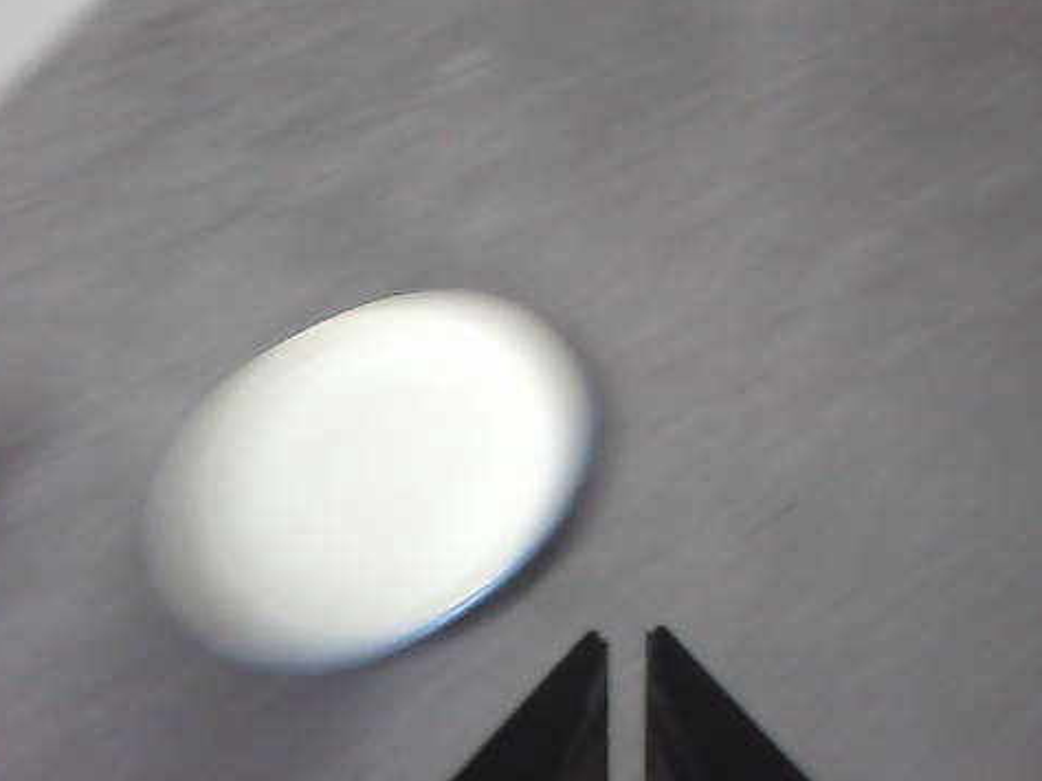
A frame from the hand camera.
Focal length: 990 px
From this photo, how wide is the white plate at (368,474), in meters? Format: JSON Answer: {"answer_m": 0.252}
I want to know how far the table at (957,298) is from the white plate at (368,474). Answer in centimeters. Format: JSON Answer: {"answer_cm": 33.4}
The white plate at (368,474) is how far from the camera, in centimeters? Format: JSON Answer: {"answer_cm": 53.1}
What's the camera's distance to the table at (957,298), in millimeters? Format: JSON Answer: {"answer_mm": 545}
